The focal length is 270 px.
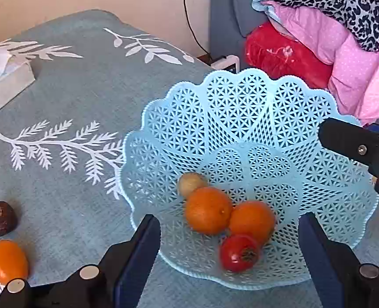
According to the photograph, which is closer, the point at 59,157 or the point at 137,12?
the point at 59,157

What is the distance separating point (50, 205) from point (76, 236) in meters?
0.049

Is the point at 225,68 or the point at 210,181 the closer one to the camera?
the point at 210,181

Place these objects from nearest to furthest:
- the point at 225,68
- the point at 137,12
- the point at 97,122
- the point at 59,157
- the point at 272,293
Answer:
1. the point at 272,293
2. the point at 59,157
3. the point at 97,122
4. the point at 137,12
5. the point at 225,68

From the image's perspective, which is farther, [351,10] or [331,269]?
[351,10]

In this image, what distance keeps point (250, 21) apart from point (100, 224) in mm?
1487

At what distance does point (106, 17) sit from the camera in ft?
1.802

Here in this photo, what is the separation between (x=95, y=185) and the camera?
0.265 meters

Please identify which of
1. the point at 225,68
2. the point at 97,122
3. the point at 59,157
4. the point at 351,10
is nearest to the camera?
the point at 59,157

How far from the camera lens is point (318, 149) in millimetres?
249

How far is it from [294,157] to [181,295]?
0.174 meters

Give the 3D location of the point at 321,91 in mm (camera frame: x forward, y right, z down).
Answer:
(245, 132, -64)

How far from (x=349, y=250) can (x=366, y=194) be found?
13.5cm

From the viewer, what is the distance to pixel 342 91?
1.083 metres

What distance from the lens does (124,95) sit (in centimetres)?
35.8

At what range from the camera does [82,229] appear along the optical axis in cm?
23.2

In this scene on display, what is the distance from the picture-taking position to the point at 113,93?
14.31 inches

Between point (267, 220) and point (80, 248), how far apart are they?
0.537 feet

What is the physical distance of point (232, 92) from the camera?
0.936 feet

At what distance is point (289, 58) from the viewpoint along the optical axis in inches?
50.04

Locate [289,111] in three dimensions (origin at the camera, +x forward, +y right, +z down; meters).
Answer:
(0.273, 0.106, -0.046)

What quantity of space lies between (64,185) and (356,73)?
1198 millimetres

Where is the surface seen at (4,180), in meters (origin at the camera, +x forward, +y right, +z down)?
(0.267, -0.223, 0.032)
